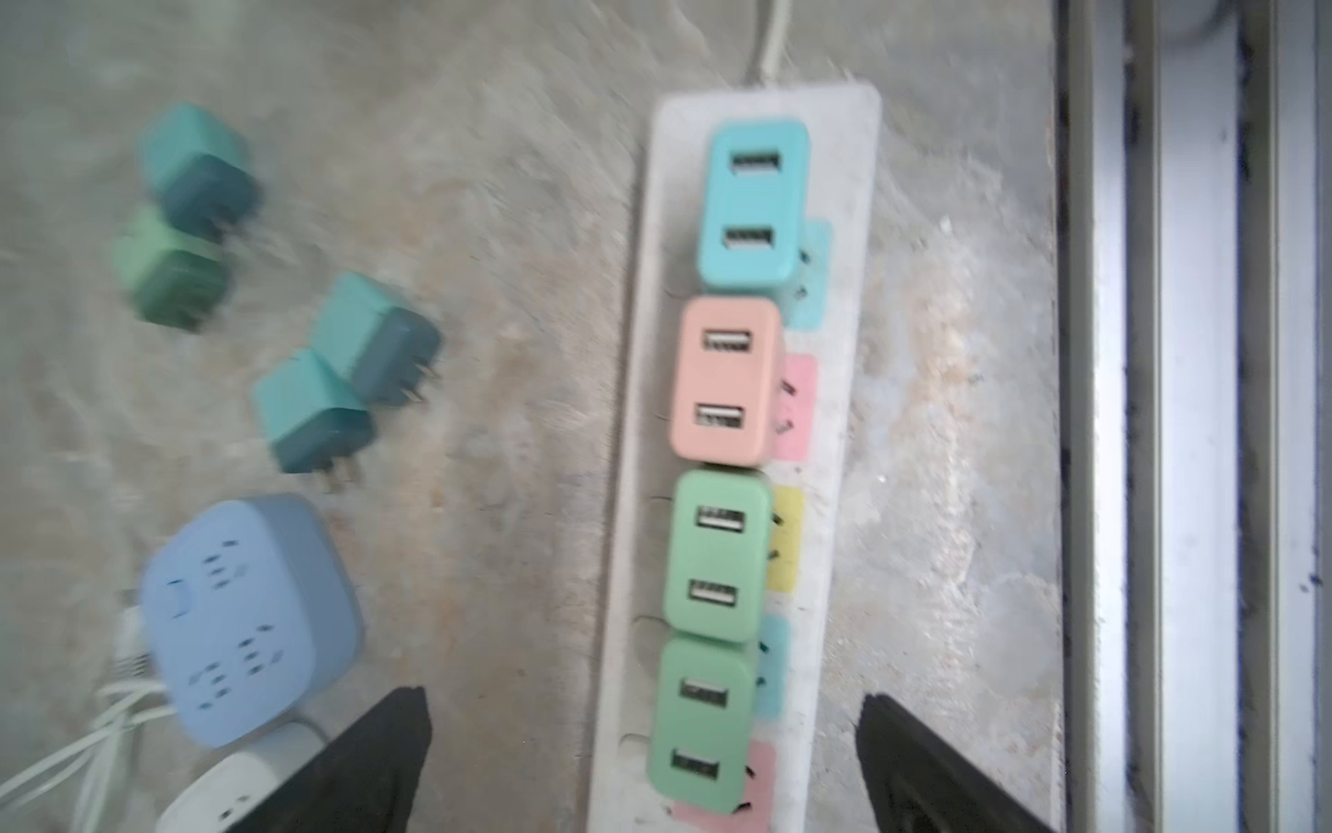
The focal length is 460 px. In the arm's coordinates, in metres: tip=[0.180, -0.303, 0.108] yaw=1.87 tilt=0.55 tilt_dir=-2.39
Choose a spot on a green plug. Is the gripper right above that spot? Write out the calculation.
Green plug: pixel (701, 724)
Spot straight below the gripper: (669, 648)
Offset right in the picture ≈ 0.008 m
Offset up in the picture ≈ -0.017 m
Picture right, in the arm's axes = (cos(yaw), sin(yaw)) = (cos(1.87), sin(1.87)) = (-0.295, 0.956)
Picture up, in the arm's axes = (-sin(yaw), cos(yaw)) = (-0.956, -0.295)
Move = offset right × picture right + offset up × picture up = 0.008 × (-0.295, 0.956) + (-0.017) × (-0.956, -0.295) = (0.014, 0.013) m
Target = tip + move = (0.180, -0.303) + (0.014, 0.013) = (0.194, -0.290) m
Length of the move = √(0.014² + 0.013²) = 0.019 m
Lined up (within 0.02 m)? 0.019 < 0.02, so yes
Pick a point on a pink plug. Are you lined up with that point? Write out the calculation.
Pink plug: pixel (723, 382)
Spot straight below the gripper: (669, 648)
Offset right in the picture ≈ 0.015 m
Offset up in the picture ≈ 0.066 m
Picture right, in the arm's axes = (cos(yaw), sin(yaw)) = (cos(1.87), sin(1.87)) = (-0.295, 0.956)
Picture up, in the arm's axes = (-sin(yaw), cos(yaw)) = (-0.956, -0.295)
Move = offset right × picture right + offset up × picture up = 0.015 × (-0.295, 0.956) + 0.066 × (-0.956, -0.295) = (-0.068, -0.005) m
Target = tip + move = (0.180, -0.303) + (-0.068, -0.005) = (0.112, -0.308) m
Length of the move = √((-0.068)² + (-0.005)²) = 0.068 m
Lined up (within 0.02 m)? 0.068 ≥ 0.02, so no
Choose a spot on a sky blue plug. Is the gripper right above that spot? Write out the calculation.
Sky blue plug: pixel (753, 202)
Spot straight below the gripper: (669, 648)
Offset right in the picture ≈ 0.023 m
Offset up in the picture ≈ 0.109 m
Picture right, in the arm's axes = (cos(yaw), sin(yaw)) = (cos(1.87), sin(1.87)) = (-0.295, 0.956)
Picture up, in the arm's axes = (-sin(yaw), cos(yaw)) = (-0.956, -0.295)
Move = offset right × picture right + offset up × picture up = 0.023 × (-0.295, 0.956) + 0.109 × (-0.956, -0.295) = (-0.111, -0.010) m
Target = tip + move = (0.180, -0.303) + (-0.111, -0.010) = (0.069, -0.313) m
Length of the move = √((-0.111)² + (-0.010)²) = 0.111 m
Lined up (within 0.02 m)? 0.111 ≥ 0.02, so no
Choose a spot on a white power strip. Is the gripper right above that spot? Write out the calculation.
White power strip: pixel (850, 158)
Spot straight below the gripper: (669, 648)
Offset right in the picture ≈ 0.054 m
Offset up in the picture ≈ 0.141 m
Picture right, in the arm's axes = (cos(yaw), sin(yaw)) = (cos(1.87), sin(1.87)) = (-0.295, 0.956)
Picture up, in the arm's axes = (-sin(yaw), cos(yaw)) = (-0.956, -0.295)
Move = offset right × picture right + offset up × picture up = 0.054 × (-0.295, 0.956) + 0.141 × (-0.956, -0.295) = (-0.151, 0.010) m
Target = tip + move = (0.180, -0.303) + (-0.151, 0.010) = (0.029, -0.293) m
Length of the move = √((-0.151)² + 0.010²) = 0.151 m
Lined up (within 0.02 m)? 0.151 ≥ 0.02, so no
